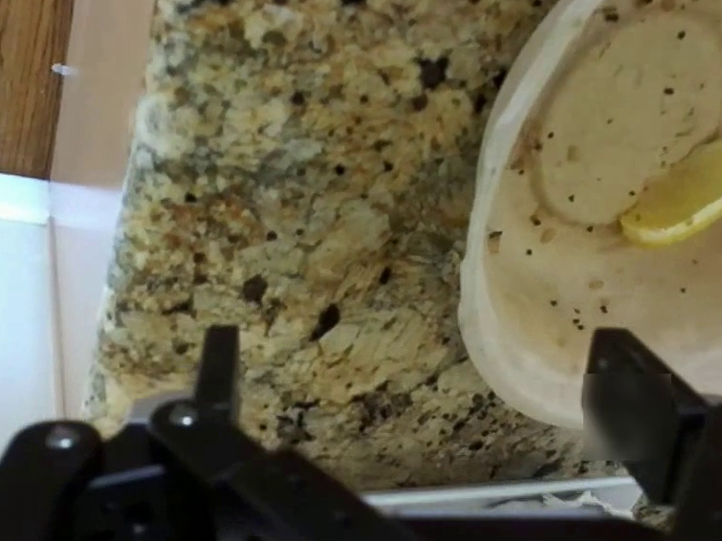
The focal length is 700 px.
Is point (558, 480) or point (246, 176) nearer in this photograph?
point (246, 176)

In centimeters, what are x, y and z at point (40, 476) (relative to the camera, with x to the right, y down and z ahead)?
(-4.5, 2.9, 9.5)

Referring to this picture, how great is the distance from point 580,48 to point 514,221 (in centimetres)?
6.6

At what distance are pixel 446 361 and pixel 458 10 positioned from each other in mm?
147

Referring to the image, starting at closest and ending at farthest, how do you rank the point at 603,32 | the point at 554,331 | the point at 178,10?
the point at 178,10, the point at 603,32, the point at 554,331

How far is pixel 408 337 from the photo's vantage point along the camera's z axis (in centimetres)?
29.6

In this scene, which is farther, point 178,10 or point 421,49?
point 421,49

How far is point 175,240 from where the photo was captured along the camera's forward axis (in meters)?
0.233

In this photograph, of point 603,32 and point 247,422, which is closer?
point 603,32

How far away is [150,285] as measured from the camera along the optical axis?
9.40 inches

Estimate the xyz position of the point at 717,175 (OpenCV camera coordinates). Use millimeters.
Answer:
(139, -37, 296)

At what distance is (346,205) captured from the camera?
252 mm

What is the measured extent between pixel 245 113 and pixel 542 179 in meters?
0.123

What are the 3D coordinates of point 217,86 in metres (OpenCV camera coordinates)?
(-0.044, -0.056, 0.213)

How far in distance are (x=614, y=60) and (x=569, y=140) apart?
31 mm

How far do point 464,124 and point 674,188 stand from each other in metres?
0.104

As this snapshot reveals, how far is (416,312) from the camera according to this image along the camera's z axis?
29.1cm

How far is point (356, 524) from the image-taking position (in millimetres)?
84

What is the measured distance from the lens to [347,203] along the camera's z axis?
0.827 ft

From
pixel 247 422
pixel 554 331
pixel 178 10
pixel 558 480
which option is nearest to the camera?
pixel 178 10

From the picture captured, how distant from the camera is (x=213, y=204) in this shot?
232 mm

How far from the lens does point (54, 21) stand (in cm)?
110.8

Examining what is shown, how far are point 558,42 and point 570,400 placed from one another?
14.5 centimetres
